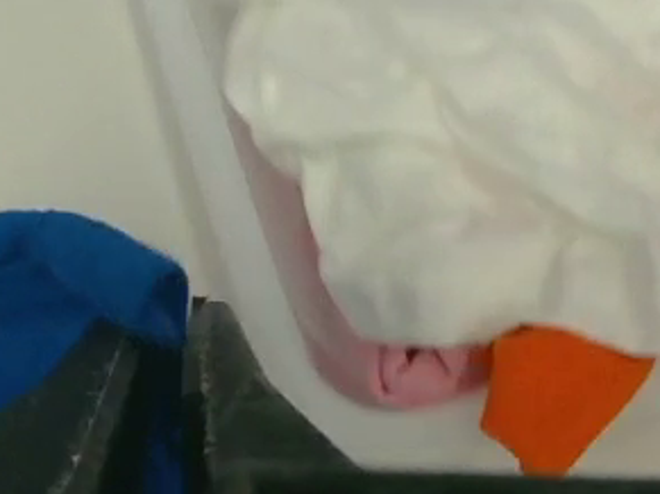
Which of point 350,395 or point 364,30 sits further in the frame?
point 364,30

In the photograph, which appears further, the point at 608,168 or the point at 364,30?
the point at 364,30

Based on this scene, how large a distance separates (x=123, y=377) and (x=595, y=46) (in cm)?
24.7

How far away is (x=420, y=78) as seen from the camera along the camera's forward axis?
296 mm

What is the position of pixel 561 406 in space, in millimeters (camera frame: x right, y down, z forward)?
(55, 38, 245)

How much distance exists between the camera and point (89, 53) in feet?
1.476

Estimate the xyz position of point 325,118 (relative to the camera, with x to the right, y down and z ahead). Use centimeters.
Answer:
(-0.2, -4.0, 30.1)

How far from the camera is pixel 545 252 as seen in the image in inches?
10.31

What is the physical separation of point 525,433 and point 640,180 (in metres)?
0.082

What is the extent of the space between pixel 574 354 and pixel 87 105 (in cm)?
26.9

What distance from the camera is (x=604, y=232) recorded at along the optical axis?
0.264m

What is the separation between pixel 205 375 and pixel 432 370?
0.538ft

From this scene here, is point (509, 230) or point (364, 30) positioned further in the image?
point (364, 30)

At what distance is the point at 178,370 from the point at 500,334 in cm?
15.3

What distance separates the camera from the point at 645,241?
0.862 feet

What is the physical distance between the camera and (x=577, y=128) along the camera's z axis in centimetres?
27.7

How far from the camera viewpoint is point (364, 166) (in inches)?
11.48

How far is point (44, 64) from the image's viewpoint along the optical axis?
1.467 ft

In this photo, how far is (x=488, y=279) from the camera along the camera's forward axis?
0.257 metres

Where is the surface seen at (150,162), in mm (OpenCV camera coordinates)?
(-79, -37, 421)

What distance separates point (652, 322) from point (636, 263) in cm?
1.7
